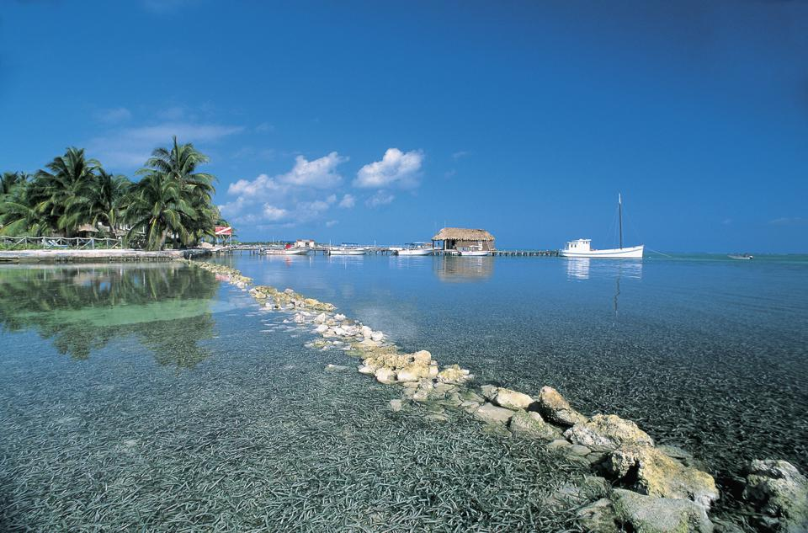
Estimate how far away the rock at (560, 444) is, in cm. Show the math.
Endpoints: (546, 445), (571, 444)
Physical span ≈ 31.9 cm
Apparent span = √((571 - 546)² + (445 - 444)²) = 25 px
Focal length ≈ 380 px
Depth = focal length · physical span / apparent span = 380 · 31.9 / 25 = 484.9 cm
